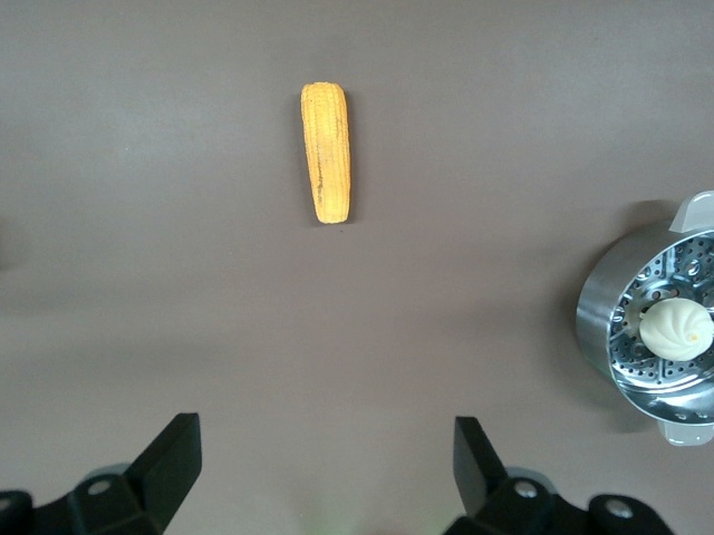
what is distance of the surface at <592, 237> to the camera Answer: roughly 53.4 cm
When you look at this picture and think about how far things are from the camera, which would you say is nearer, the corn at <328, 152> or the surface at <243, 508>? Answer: the corn at <328, 152>
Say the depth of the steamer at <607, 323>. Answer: roughly 48.0 cm
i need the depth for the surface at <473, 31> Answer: roughly 48.1 cm
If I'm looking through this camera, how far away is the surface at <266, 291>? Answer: roughly 55.3 cm
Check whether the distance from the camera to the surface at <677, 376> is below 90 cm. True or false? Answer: true
